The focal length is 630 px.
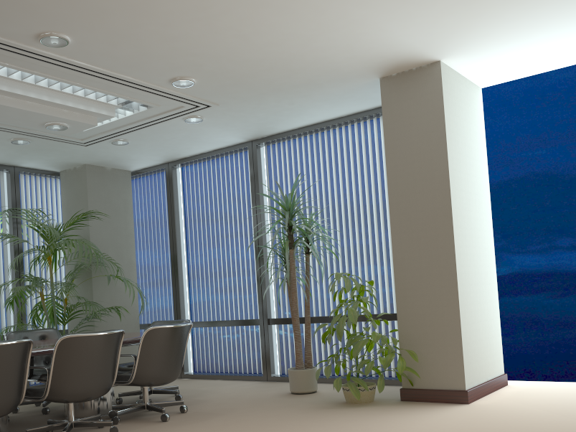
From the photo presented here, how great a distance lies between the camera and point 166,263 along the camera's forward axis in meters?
9.11

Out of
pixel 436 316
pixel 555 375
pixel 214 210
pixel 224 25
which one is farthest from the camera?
pixel 555 375

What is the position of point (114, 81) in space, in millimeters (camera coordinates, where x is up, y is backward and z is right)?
(1185, -5694, -1540)

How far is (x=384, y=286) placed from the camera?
23.2ft

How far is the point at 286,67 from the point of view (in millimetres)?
5707

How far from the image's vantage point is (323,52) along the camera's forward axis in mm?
5416

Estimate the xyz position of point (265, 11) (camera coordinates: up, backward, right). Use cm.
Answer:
(143, -459, -16)

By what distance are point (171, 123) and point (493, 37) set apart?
347cm

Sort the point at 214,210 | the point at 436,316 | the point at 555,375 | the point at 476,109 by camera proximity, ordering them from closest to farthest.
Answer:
the point at 436,316 → the point at 476,109 → the point at 214,210 → the point at 555,375

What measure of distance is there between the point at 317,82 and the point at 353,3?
161 centimetres

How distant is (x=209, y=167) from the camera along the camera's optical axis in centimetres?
874

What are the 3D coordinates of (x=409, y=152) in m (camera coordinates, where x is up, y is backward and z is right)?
(0.58, -5.93, 1.11)

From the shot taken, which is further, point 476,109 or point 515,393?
point 476,109

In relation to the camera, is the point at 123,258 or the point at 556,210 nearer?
the point at 123,258

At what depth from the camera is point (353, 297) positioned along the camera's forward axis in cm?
606

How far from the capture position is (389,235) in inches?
277

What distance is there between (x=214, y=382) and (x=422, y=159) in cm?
398

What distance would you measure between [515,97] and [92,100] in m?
28.6

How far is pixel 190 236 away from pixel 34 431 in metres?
4.30

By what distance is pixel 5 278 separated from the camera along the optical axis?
8280mm

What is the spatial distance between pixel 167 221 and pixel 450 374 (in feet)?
16.2

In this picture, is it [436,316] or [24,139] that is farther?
[24,139]

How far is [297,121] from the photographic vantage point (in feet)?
24.4
